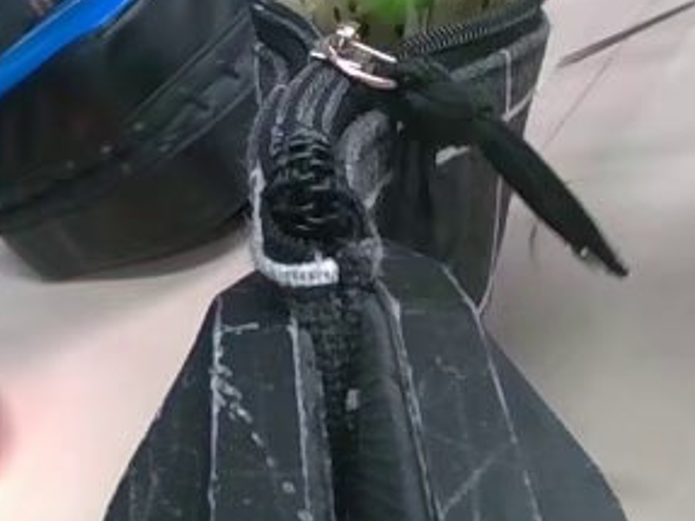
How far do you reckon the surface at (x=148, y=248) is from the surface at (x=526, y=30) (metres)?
0.318 metres.
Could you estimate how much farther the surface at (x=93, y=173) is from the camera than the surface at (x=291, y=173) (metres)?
0.318 metres.
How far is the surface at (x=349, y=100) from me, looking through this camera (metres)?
0.113 metres.
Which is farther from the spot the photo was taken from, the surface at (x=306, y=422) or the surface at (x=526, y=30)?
The surface at (x=526, y=30).
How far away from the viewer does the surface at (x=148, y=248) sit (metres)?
0.439 metres.
